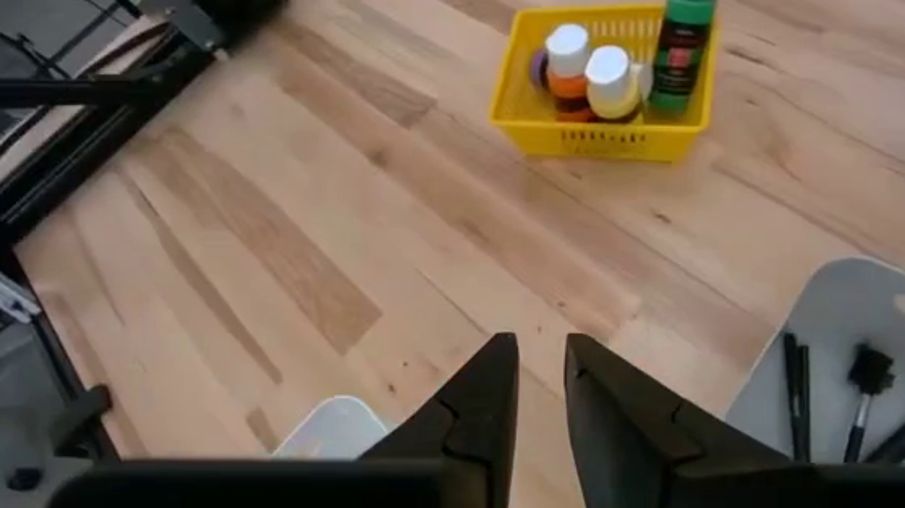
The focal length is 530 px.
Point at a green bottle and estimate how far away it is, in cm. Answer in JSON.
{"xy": [692, 0], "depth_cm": 34.9}
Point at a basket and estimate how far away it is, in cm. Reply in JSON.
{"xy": [656, 138], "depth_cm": 36.1}
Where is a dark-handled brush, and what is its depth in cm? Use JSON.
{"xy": [871, 377], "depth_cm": 29.6}
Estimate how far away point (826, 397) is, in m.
0.309
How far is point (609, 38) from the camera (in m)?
0.414
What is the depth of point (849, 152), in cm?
36.4
